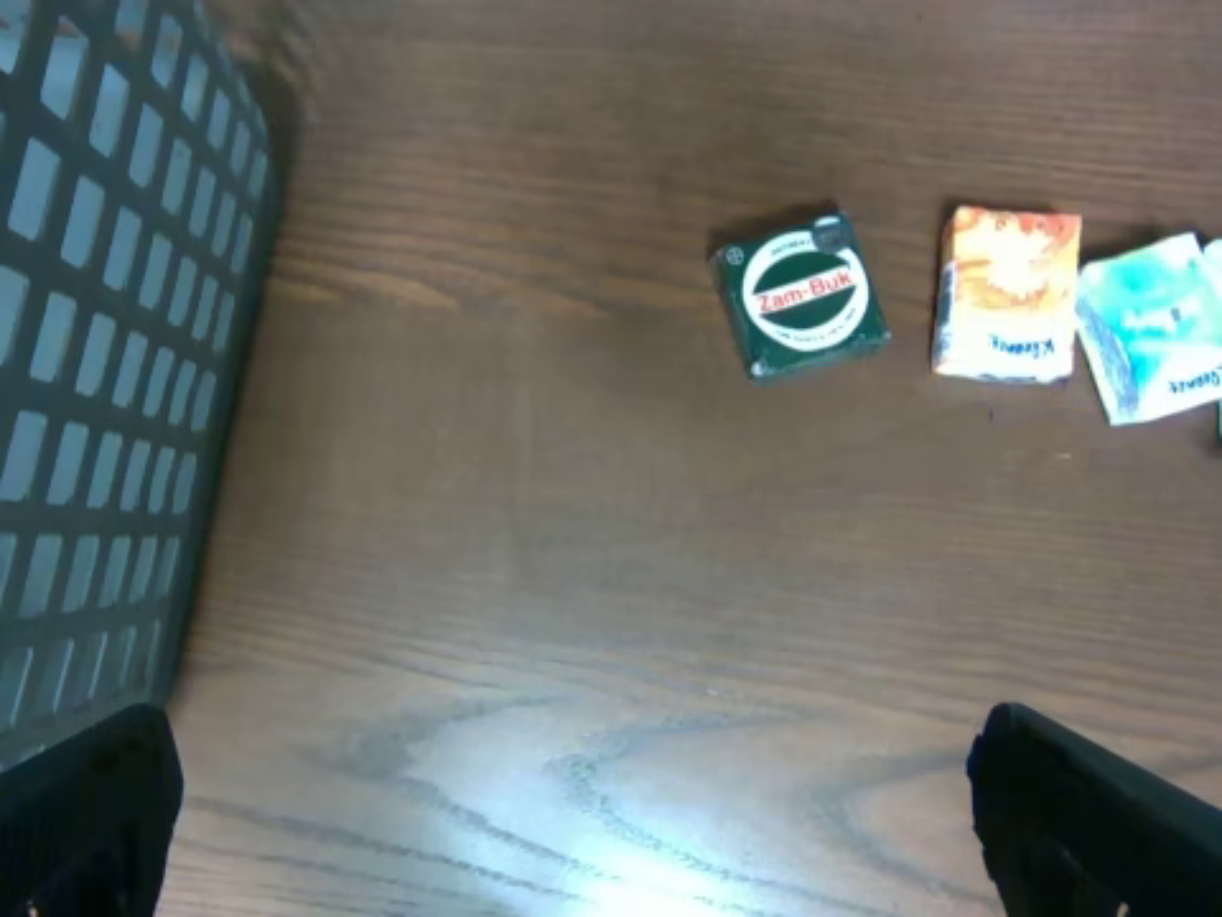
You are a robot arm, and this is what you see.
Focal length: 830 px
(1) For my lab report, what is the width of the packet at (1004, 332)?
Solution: Somewhere near 5.6 centimetres.
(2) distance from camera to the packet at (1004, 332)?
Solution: Close to 36.2 centimetres.
